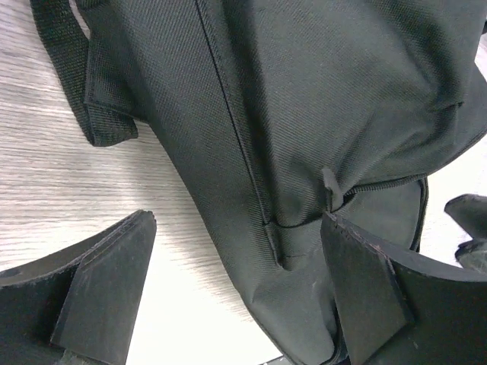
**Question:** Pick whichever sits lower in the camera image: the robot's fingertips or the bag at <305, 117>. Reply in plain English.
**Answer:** The robot's fingertips are lower in the camera image.

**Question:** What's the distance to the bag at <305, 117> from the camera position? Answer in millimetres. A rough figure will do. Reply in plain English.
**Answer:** The image puts the bag at <305, 117> at a depth of 145 millimetres.

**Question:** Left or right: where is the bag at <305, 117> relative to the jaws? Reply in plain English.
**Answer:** From the hand's current position, the bag at <305, 117> is to the right.

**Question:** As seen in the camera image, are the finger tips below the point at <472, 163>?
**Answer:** Yes.

